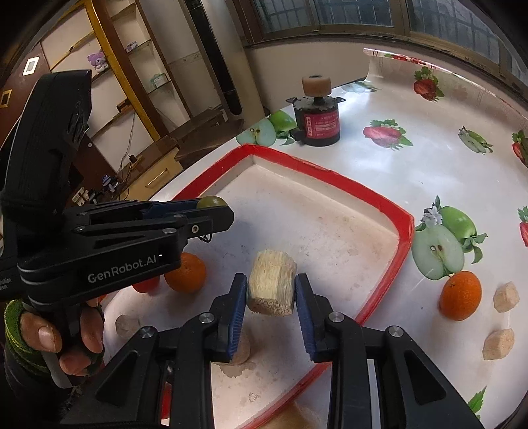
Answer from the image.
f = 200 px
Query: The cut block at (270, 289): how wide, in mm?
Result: 26 millimetres.
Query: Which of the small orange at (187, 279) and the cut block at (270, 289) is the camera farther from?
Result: The small orange.
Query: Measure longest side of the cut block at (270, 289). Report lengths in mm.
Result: 39 millimetres.
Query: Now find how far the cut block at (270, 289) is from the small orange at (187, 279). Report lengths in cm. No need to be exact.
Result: 8 centimetres.
